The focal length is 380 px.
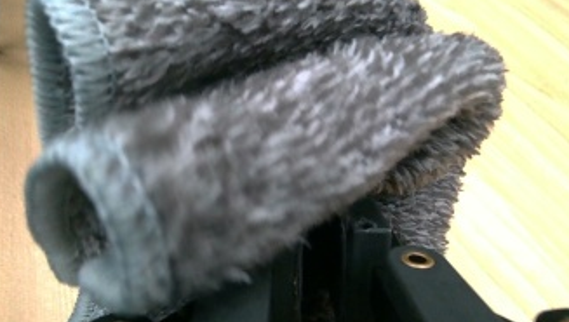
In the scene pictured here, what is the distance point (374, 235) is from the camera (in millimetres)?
76

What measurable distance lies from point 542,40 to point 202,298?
354 millimetres

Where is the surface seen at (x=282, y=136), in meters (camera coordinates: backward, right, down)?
(-0.066, 0.000, -0.004)

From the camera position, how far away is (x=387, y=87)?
3.01 inches

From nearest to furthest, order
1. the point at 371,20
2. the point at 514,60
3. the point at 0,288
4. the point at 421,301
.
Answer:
the point at 421,301
the point at 371,20
the point at 0,288
the point at 514,60

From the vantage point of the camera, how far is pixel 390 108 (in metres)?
0.075

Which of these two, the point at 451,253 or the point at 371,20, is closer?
the point at 371,20

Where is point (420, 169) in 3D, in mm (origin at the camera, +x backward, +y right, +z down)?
(-98, 35, 2)

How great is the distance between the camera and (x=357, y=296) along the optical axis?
0.252ft

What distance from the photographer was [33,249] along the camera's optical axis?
175 millimetres

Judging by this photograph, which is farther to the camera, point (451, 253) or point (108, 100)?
point (451, 253)

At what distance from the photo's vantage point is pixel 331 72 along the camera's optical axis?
75 mm

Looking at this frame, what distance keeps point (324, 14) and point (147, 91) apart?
0.130 ft

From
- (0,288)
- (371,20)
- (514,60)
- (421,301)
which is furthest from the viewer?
(514,60)

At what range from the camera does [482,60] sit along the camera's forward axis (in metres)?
0.087

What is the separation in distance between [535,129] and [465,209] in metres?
0.090

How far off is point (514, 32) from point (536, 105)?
87 millimetres

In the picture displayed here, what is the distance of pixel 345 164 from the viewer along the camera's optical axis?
0.226 feet

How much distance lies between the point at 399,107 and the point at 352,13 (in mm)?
24

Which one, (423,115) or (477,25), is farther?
(477,25)

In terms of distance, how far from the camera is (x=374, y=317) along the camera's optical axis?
0.247 ft

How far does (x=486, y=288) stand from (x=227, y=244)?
16.7cm

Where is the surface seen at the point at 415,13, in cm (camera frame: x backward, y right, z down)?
(-9.3, 3.1, -3.6)
